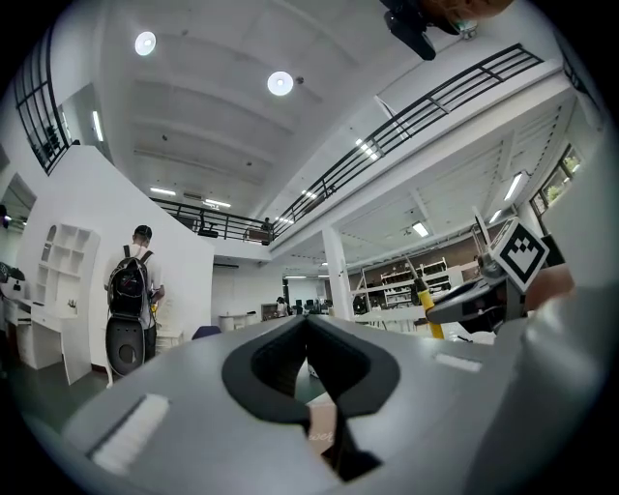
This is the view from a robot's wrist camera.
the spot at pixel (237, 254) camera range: 3.88 metres.
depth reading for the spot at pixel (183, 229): 1.94 metres.
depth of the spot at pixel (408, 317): 1.74 metres.
